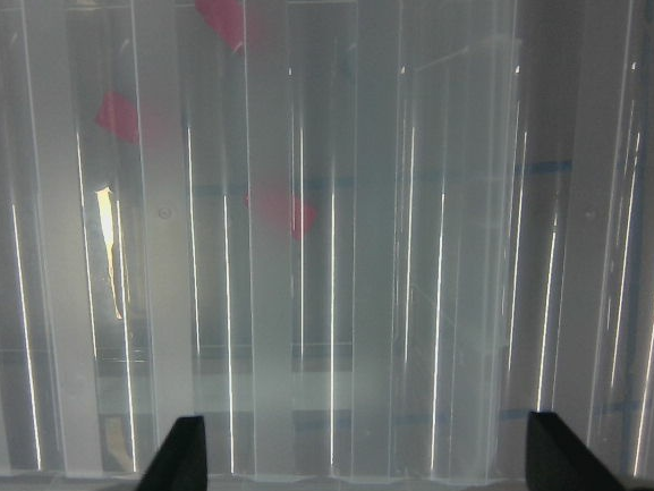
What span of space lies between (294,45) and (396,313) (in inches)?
6.37

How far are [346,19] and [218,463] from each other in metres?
0.271

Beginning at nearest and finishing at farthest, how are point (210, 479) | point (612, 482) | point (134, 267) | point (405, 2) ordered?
point (612, 482)
point (405, 2)
point (134, 267)
point (210, 479)

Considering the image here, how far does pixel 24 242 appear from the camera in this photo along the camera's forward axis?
30.0 cm

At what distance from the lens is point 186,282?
0.305 metres

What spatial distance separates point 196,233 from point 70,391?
0.126 m

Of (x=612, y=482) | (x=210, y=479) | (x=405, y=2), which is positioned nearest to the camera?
(x=612, y=482)

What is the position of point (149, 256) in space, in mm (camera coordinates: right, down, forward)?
(-102, 6, 302)

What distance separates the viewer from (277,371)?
317mm

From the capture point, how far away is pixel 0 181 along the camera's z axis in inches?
11.52

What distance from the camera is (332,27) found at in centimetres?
27.8

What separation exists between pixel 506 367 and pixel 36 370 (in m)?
0.284

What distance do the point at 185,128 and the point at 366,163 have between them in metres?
0.102

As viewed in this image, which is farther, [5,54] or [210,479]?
[210,479]

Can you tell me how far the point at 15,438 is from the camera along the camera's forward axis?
325mm

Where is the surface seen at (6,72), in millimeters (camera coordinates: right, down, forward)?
(-173, -94, 280)

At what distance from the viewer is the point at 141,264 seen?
11.93 inches

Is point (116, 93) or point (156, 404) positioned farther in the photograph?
point (156, 404)

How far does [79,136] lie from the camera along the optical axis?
11.33 inches

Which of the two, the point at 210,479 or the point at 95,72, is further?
the point at 210,479

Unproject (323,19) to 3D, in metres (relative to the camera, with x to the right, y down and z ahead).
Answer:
(-0.002, -0.120, 0.277)

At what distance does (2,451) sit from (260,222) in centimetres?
21.8

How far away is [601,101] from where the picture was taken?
0.290 m
